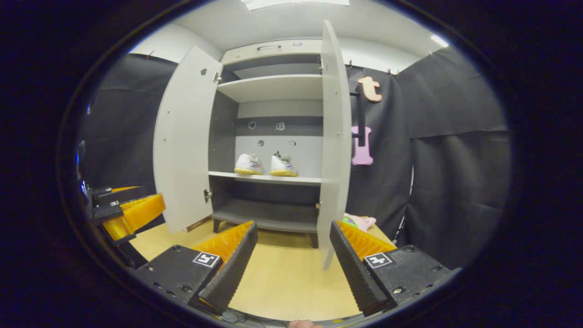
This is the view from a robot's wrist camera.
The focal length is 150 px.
- Which object lies further away from the lens, pixel <379, 173> or the soft toy at <357, 222>?
- pixel <379, 173>
- How far does the camera sit from pixel <212, 200>? (Unit: inches)
- 22.2 inches
- Please compare pixel <232, 79> and pixel <408, 161> and say which is nearer to the camera.
- pixel <232, 79>
- How far is pixel <390, 215> from me, looking through this camera? (Unit: inches)
- 36.6 inches
